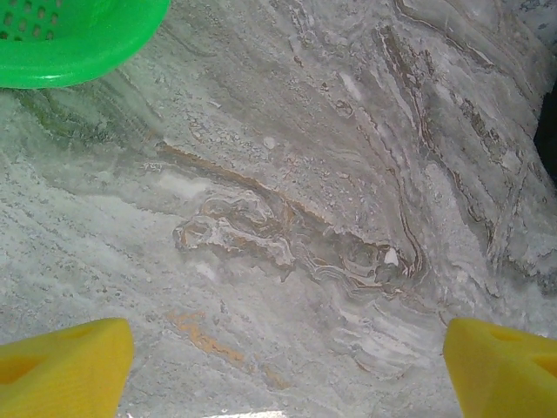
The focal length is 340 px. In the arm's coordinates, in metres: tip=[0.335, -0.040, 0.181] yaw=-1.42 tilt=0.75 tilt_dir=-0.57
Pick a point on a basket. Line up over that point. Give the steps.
Basket: at (57, 43)
Spot straight below the gripper: (161, 279)
Error right in the picture ≈ -0.061 m
Error up in the picture ≈ 0.101 m
Picture right, in the arm's axes = (cos(yaw), sin(yaw)) = (cos(-1.42), sin(-1.42)) = (0.150, -0.989)
Picture up, in the arm's axes = (-sin(yaw), cos(yaw)) = (0.989, 0.150)
Move = error right * picture right + error up * picture up = -0.061 * (0.150, -0.989) + 0.101 * (0.989, 0.150) = (0.091, 0.075) m
Target = tip + move = (0.335, -0.040) + (0.091, 0.075) = (0.426, 0.035) m
Distance to move = sqrt(0.091^2 + 0.075^2) = 0.118 m
Lined up before moving (within 0.02 m)? 0.118 >= 0.02, so no
